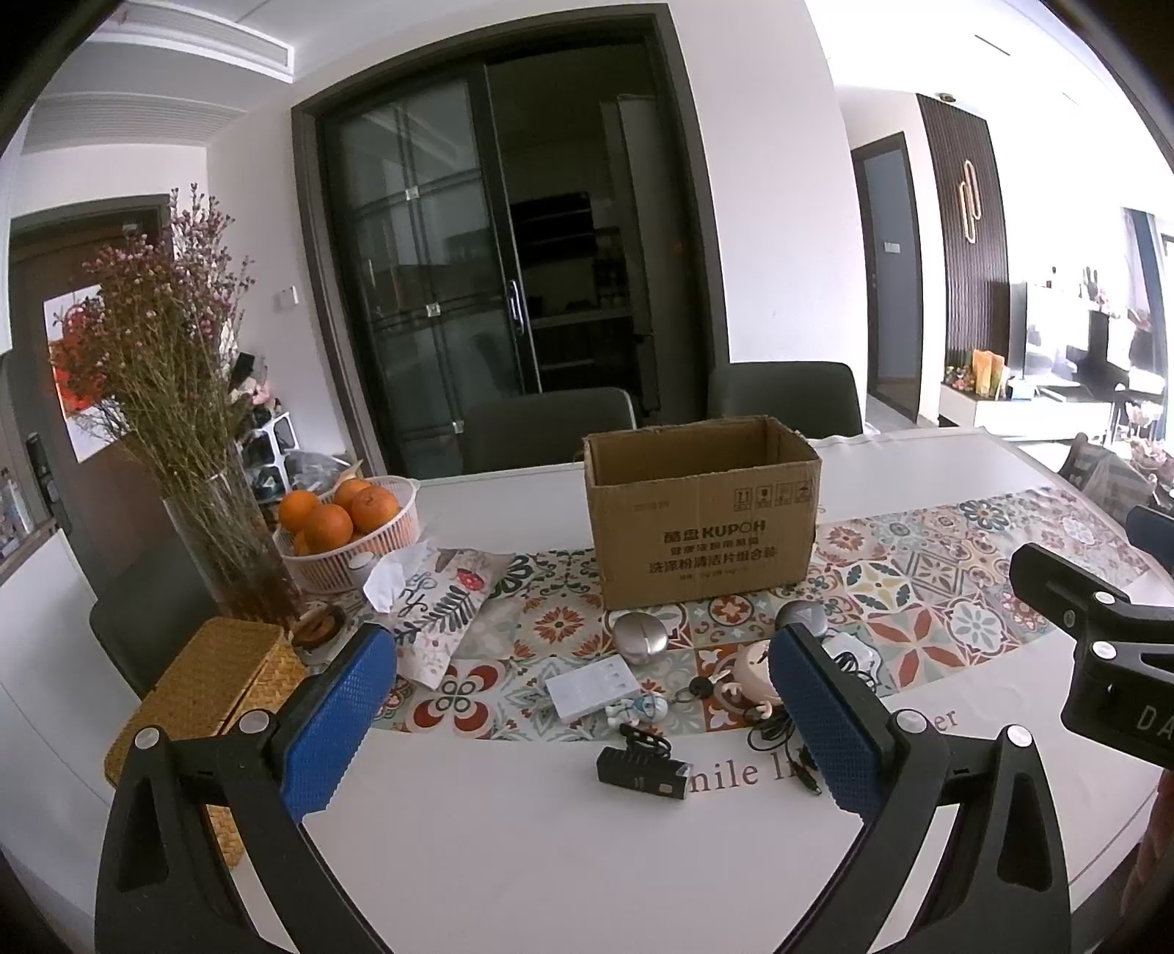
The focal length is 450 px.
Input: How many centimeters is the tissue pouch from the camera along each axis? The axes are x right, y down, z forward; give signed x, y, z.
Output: (-14.7, 11.5, 44.2)
